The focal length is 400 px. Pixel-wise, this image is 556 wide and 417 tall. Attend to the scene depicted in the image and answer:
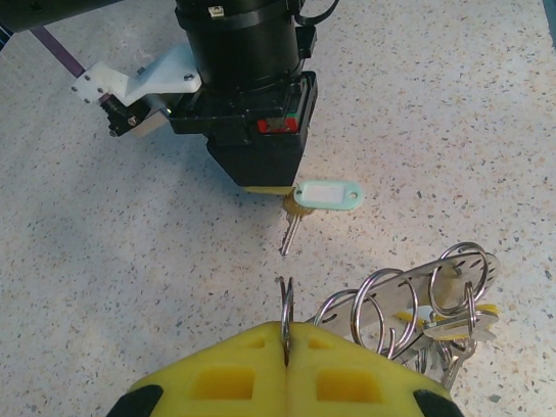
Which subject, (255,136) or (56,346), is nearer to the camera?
(255,136)

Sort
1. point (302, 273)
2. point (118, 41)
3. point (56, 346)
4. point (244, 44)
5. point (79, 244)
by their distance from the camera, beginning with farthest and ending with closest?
point (118, 41), point (79, 244), point (56, 346), point (302, 273), point (244, 44)

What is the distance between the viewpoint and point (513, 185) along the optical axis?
0.805ft

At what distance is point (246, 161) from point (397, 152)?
0.11m

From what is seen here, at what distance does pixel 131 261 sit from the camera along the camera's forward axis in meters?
0.32

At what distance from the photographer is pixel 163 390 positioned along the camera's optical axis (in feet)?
0.21

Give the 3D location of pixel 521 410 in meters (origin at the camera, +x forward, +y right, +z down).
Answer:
(0.190, 0.118, 0.097)

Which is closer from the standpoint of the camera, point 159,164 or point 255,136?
point 255,136

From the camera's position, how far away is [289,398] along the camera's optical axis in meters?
0.06

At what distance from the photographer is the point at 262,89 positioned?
204 mm

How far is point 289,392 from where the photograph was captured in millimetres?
65

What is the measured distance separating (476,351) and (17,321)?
33.6 centimetres

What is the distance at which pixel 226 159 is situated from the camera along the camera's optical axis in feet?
0.79

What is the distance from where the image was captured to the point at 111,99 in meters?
0.23

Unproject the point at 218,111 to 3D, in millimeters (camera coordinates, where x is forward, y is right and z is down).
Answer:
(197, -30, -48)

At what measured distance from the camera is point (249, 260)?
0.28 meters

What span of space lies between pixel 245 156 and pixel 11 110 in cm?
42.6

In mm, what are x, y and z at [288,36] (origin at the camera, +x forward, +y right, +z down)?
(198, 5, -87)

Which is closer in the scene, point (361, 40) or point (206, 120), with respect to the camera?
point (206, 120)

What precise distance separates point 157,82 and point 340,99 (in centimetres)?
16.2

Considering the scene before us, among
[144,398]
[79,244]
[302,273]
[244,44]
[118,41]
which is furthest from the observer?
[118,41]

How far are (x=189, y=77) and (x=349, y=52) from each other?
190 millimetres

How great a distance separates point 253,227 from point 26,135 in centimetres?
33.7
